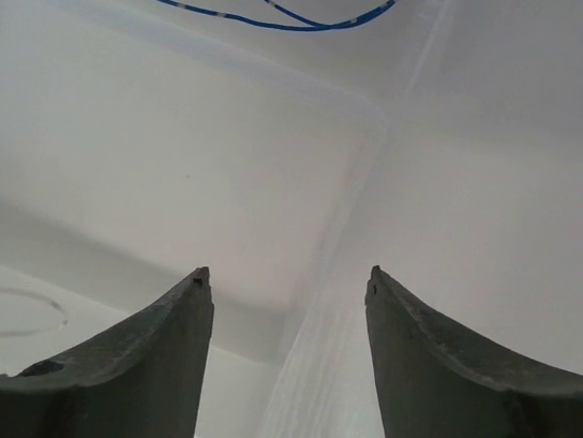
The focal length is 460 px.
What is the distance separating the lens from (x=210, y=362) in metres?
0.245

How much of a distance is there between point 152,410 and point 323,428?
191 mm

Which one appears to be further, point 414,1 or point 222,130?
point 222,130

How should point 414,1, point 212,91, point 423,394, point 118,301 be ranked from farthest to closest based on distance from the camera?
point 118,301 > point 212,91 > point 414,1 > point 423,394

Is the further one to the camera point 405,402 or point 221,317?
point 221,317

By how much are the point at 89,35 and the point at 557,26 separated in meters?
0.182

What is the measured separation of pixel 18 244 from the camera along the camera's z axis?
0.233 meters

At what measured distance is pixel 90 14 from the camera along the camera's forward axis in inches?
7.38

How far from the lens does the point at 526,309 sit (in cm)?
20.9

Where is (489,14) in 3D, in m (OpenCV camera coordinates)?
(0.072, -0.074, 0.168)

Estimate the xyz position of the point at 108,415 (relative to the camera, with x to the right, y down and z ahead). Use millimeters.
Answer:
(-25, 27, 63)

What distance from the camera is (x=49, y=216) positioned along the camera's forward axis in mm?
225

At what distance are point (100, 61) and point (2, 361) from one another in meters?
0.186

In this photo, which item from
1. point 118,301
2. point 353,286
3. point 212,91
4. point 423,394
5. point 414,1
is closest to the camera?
point 423,394

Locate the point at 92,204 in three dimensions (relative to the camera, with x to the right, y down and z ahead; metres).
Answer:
(-0.094, -0.007, 0.219)

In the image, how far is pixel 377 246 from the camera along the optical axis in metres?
0.207

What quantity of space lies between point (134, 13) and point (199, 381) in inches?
5.69

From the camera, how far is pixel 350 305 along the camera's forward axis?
0.220m

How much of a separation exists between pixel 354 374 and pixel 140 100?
16.6 cm

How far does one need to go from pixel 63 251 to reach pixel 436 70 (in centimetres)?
19.3

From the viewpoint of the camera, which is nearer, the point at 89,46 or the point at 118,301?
the point at 89,46

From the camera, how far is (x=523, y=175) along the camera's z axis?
0.187 meters

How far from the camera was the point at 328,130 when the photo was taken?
19.1 cm
